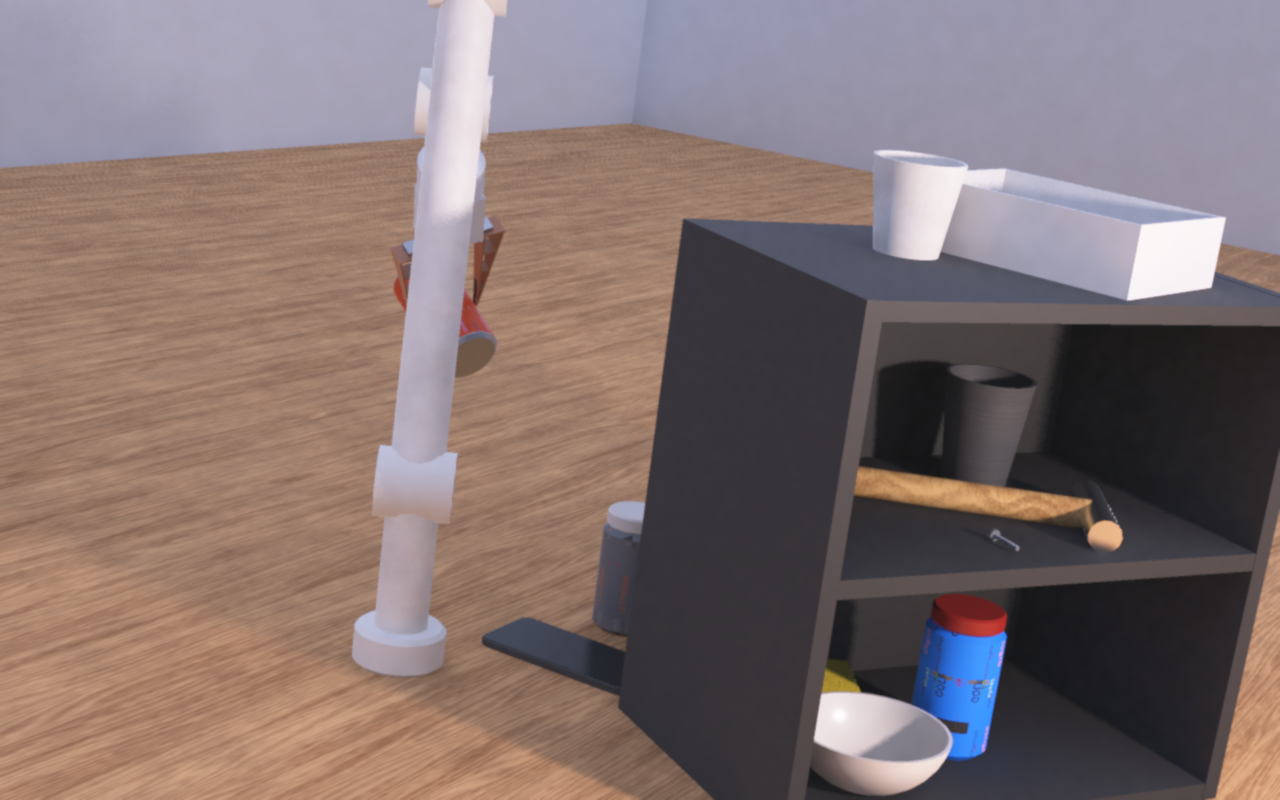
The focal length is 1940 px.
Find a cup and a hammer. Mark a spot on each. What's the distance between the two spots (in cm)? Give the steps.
Cup: at (913, 202), depth ≈ 150.2 cm
Hammer: at (999, 502), depth ≈ 158.0 cm
Difference across the image ≈ 25.0 cm
Depth difference = 158.0 - 150.2 = 7.8 cm
Straight-line distance = sqrt(difference across the image^2 + depth difference^2) = sqrt(25.0^2 + 7.8^2) = 26.2 cm
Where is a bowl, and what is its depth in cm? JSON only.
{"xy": [876, 739], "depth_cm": 160.6}
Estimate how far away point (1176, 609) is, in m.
1.670
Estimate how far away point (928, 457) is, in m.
1.745
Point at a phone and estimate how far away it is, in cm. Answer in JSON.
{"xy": [560, 652], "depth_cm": 175.8}
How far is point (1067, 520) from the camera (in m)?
1.580
